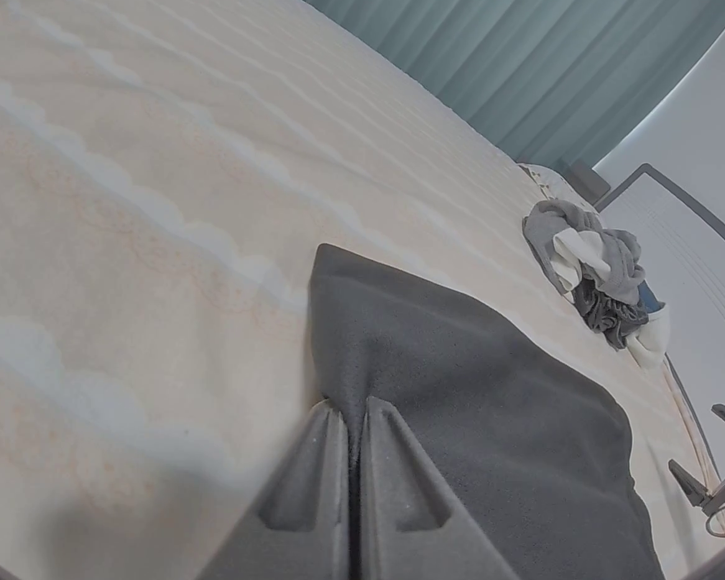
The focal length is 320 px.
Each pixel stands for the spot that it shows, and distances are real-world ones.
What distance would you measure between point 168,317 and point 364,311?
7.5cm

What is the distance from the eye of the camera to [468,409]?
0.146 metres

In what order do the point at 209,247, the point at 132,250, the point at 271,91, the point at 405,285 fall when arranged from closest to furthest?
the point at 132,250 → the point at 209,247 → the point at 405,285 → the point at 271,91

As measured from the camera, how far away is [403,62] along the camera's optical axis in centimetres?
128.4

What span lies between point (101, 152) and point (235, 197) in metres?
0.068

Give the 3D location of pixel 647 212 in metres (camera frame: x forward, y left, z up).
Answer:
(1.042, -1.179, 0.272)

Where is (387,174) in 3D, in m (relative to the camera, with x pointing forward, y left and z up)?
(0.283, -0.023, 0.105)

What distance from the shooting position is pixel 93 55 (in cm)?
13.1

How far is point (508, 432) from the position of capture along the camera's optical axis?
0.155 meters

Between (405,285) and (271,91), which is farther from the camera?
(271,91)

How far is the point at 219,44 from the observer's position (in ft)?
0.789

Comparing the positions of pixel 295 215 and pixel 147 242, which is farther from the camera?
pixel 295 215

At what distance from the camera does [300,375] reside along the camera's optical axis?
12.1cm

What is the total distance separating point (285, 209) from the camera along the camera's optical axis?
16.9 centimetres

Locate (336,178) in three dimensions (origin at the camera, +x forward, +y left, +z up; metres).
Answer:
(0.220, 0.019, 0.079)

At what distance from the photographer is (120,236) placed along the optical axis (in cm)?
10.2

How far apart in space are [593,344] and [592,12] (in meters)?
1.616

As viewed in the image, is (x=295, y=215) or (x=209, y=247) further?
(x=295, y=215)

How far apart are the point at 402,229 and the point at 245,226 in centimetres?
12.7

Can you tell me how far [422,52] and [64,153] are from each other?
1.597 meters

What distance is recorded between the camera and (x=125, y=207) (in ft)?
0.355

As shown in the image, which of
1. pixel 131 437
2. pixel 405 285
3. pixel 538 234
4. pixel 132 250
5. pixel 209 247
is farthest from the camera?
pixel 538 234

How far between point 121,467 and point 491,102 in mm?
1750
